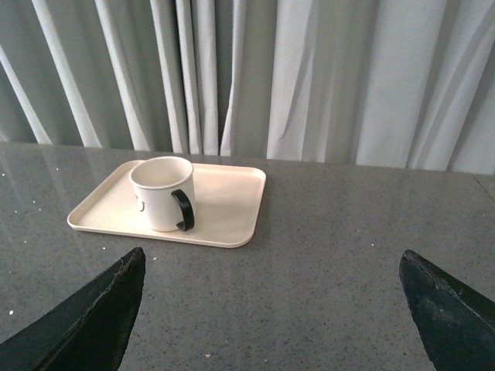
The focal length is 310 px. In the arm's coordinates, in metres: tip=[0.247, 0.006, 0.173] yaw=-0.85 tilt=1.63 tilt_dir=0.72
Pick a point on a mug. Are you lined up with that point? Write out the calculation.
Mug: at (174, 202)
Going straight down, the gripper lands: below the image
Gap right in the image ≈ -0.117 m
Gap up in the image ≈ 0.304 m
Image right, in the arm's axes = (cos(yaw), sin(yaw)) = (cos(-0.85), sin(-0.85)) = (0.660, -0.751)
Image up, in the arm's axes = (-sin(yaw), cos(yaw)) = (0.751, 0.660)
Move = gap right × image right + gap up × image up = -0.117 × (0.660, -0.751) + 0.304 × (0.751, 0.660) = (0.151, 0.289) m
New position = tip + move = (0.247, 0.006) + (0.151, 0.289) = (0.398, 0.295) m
Distance to move = √(0.151² + 0.289²) = 0.326 m
Lined up (within 0.02 m)? 0.326 ≥ 0.02, so no
